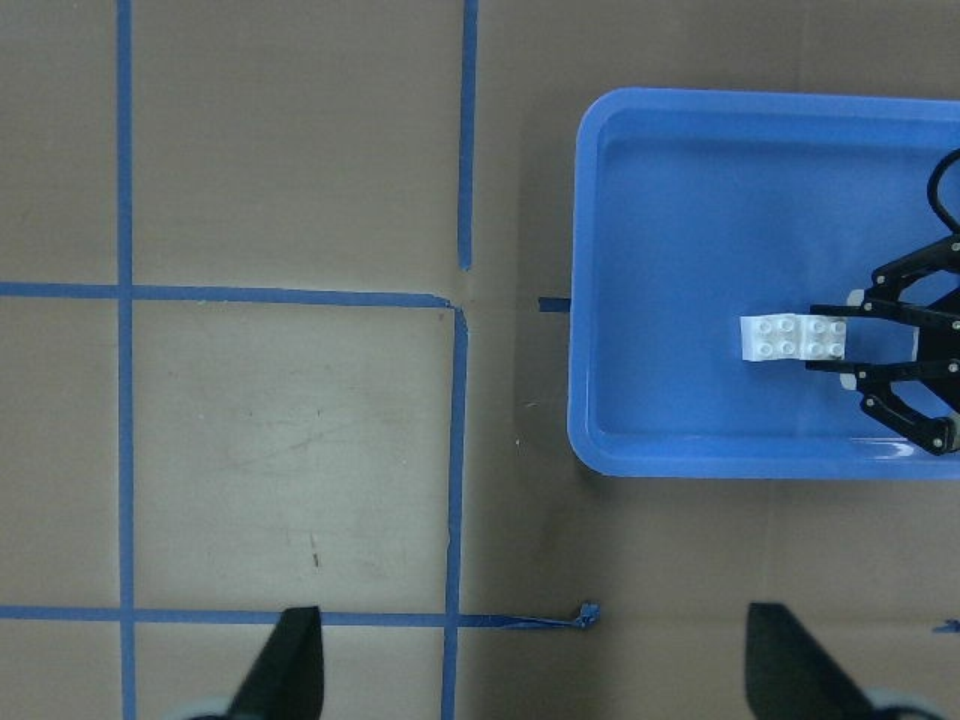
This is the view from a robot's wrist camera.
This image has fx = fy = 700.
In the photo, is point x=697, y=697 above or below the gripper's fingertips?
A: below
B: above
A
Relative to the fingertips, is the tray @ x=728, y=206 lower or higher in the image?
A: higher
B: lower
A
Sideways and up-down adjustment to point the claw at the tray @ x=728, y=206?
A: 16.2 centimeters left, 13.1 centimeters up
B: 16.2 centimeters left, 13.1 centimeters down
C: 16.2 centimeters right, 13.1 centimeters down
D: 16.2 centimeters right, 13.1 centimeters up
D
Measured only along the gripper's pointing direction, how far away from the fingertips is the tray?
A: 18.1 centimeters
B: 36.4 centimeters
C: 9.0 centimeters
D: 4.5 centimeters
B
